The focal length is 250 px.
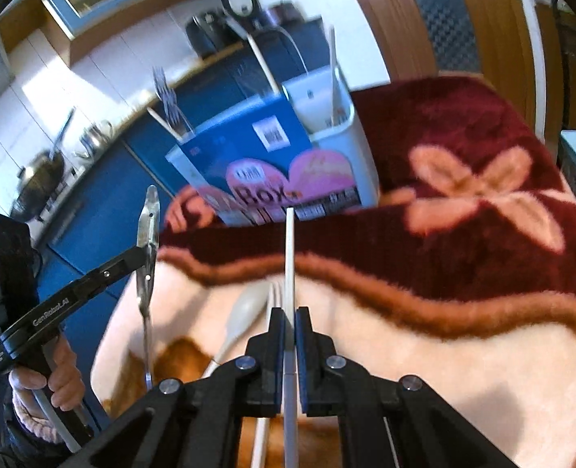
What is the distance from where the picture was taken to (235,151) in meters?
0.191

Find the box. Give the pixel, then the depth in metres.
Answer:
(279,165), 0.192 metres

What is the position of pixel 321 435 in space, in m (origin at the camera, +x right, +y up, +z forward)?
(0.020, -0.116, 0.109)

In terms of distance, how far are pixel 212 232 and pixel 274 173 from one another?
0.137 metres

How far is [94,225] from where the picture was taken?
563mm

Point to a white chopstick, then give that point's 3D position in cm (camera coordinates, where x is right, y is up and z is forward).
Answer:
(290, 262), at (0.1, -1.5, 13.3)

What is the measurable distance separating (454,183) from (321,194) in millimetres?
133

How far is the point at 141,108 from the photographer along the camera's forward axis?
0.581 m

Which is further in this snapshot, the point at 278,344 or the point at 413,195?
the point at 413,195

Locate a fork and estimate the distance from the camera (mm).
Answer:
[272, 294], 192 mm

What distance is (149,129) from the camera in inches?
24.79

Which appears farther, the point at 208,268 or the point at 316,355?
the point at 208,268

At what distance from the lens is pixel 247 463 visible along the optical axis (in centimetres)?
11.0

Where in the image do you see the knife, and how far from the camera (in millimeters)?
[147, 229], 189 millimeters

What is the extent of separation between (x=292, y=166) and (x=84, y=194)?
67.3 cm

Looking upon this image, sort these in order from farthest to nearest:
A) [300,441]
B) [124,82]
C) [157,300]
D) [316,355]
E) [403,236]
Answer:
[124,82]
[157,300]
[403,236]
[300,441]
[316,355]

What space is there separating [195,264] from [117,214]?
534 mm

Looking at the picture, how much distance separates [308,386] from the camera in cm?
6.6

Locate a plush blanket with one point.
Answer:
[468, 222]

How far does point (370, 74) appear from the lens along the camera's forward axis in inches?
47.12

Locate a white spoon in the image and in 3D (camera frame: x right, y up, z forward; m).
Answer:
(242, 315), at (-0.036, -0.064, 0.188)

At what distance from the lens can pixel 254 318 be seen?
18.2 centimetres

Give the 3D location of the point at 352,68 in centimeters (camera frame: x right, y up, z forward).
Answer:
(38.6, 100.6, 122.2)
